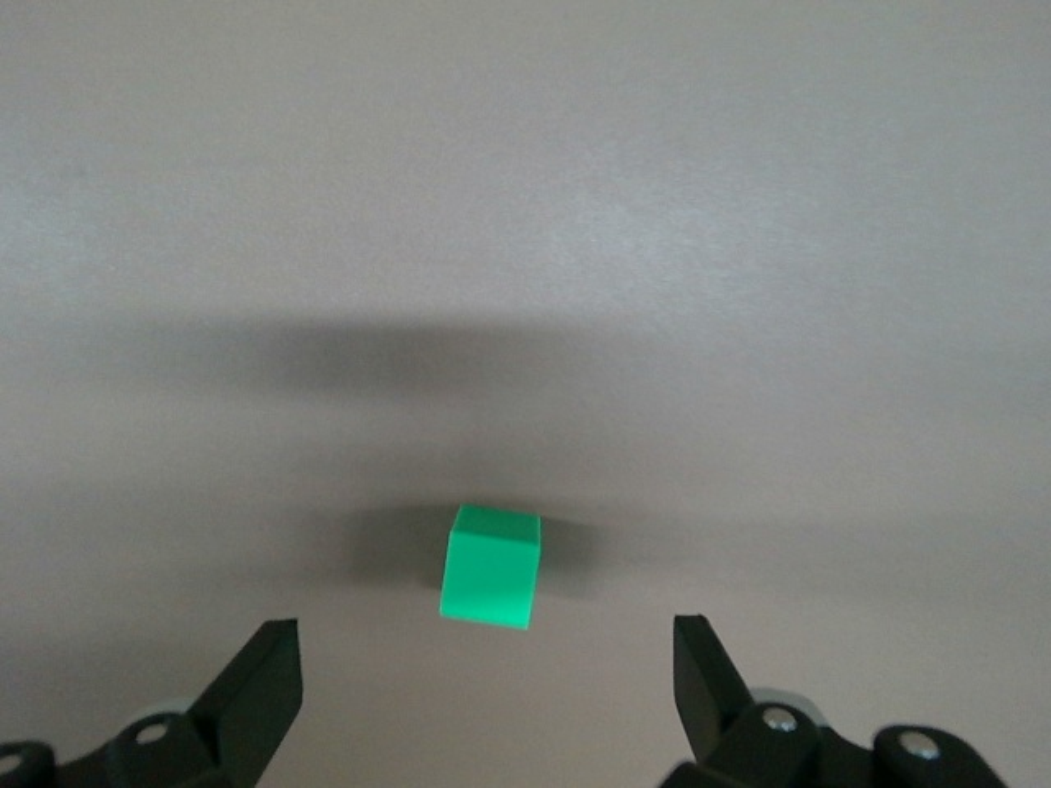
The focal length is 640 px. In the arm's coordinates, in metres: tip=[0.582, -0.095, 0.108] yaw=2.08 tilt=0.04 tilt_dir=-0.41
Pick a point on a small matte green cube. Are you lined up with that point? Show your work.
Small matte green cube: pixel (495, 542)
Where the gripper would land: (509, 498)
Error right in the picture ≈ -0.004 m
Error up in the picture ≈ -0.009 m
Picture right, in the arm's axes = (cos(yaw), sin(yaw)) = (cos(2.08), sin(2.08)) = (-0.487, 0.873)
Picture up, in the arm's axes = (-sin(yaw), cos(yaw)) = (-0.873, -0.487)
Move = error right * picture right + error up * picture up = -0.004 * (-0.487, 0.873) + (-0.009) * (-0.873, -0.487) = (0.010, 0.001) m
Goal = tip + move = (0.582, -0.095) + (0.010, 0.001) = (0.592, -0.094) m
Length of the move = sqrt(0.010^2 + 0.001^2) = 0.010 m
Lined up (within 0.02 m)? 0.010 < 0.02, so yes
